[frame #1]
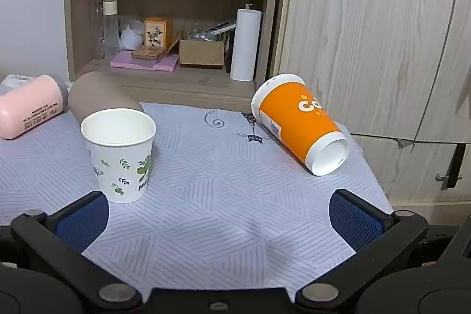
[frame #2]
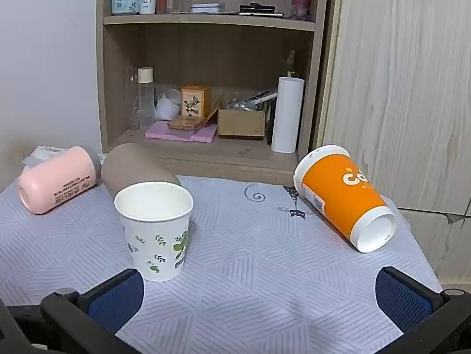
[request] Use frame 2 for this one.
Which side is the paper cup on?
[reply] left
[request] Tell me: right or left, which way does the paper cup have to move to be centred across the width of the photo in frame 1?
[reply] right
